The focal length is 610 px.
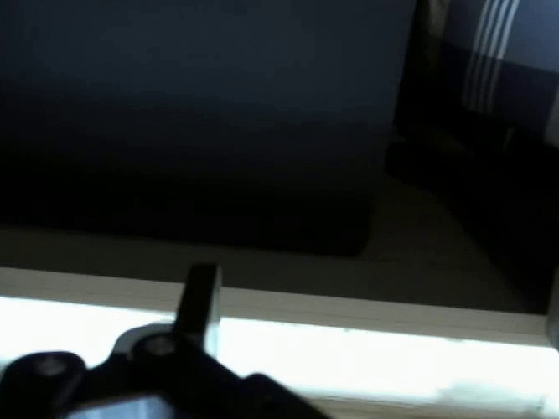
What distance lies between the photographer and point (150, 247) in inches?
21.12

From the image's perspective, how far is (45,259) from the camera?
0.49 meters

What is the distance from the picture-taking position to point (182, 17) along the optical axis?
490mm

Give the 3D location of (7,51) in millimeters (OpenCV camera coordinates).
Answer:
(-221, -128, 496)

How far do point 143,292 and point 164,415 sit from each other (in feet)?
0.99

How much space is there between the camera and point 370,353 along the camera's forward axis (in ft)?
1.28

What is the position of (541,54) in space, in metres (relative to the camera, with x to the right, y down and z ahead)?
(0.240, -0.142, 0.573)

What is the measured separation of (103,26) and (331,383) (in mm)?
326

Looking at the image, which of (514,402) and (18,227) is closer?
(514,402)

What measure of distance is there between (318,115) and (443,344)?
0.23 m

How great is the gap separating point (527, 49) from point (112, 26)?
37.5 cm

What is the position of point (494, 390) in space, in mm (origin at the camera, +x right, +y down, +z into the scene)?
(137, 116, 395)

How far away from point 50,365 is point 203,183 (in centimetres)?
44.3

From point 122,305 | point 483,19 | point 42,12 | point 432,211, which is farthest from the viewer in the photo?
point 432,211

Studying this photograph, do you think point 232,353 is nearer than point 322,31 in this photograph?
Yes

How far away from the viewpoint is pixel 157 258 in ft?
1.70

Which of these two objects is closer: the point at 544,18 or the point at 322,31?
the point at 322,31

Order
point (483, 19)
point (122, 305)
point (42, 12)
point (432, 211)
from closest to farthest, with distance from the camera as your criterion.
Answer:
point (122, 305), point (42, 12), point (483, 19), point (432, 211)

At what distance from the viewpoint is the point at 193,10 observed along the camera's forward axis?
1.603 ft

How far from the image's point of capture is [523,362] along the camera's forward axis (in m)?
0.39

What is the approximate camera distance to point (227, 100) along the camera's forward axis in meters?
0.52

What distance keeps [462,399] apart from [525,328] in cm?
6.3

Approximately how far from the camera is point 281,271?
1.713 feet
